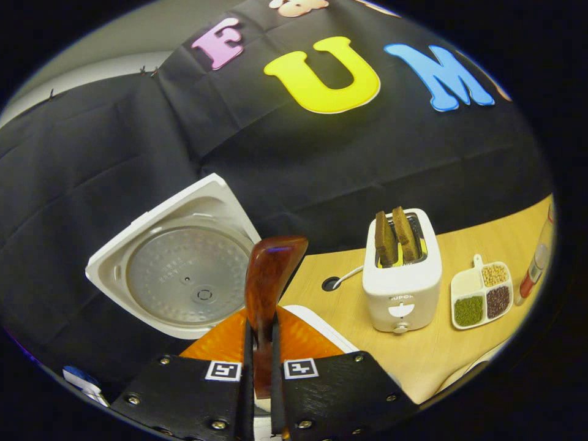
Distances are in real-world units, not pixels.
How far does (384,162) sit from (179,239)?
1.951 ft

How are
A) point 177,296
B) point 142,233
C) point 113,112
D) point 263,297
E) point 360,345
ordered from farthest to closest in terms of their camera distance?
point 113,112, point 360,345, point 177,296, point 142,233, point 263,297

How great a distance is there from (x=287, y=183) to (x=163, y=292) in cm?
55.6

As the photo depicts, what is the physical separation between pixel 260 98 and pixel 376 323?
0.782 m

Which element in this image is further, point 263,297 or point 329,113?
point 329,113

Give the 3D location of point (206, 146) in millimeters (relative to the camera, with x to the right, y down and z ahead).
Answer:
(-353, -358, 711)

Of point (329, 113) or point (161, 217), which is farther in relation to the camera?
point (329, 113)

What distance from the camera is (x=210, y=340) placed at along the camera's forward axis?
0.083m

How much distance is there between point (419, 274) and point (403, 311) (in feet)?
0.217

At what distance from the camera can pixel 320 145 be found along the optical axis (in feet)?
1.936

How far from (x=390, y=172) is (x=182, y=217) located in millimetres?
590

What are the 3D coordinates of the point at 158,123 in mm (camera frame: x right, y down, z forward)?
(-628, -554, 682)

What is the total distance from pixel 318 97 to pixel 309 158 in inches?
9.50

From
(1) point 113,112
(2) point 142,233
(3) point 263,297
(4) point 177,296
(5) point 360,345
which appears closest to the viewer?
(3) point 263,297

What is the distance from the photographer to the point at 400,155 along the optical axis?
0.518 meters

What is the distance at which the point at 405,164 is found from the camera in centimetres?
52.6

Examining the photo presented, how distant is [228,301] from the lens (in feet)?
0.910

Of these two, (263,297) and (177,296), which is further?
(177,296)

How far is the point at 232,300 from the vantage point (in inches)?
11.04

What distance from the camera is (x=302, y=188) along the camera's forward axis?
0.679 m

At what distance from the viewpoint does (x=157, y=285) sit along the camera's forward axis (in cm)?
21.7

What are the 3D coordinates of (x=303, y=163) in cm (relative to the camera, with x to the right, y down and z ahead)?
(3.7, -21.4, 63.7)

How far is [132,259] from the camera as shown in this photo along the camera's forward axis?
188 mm
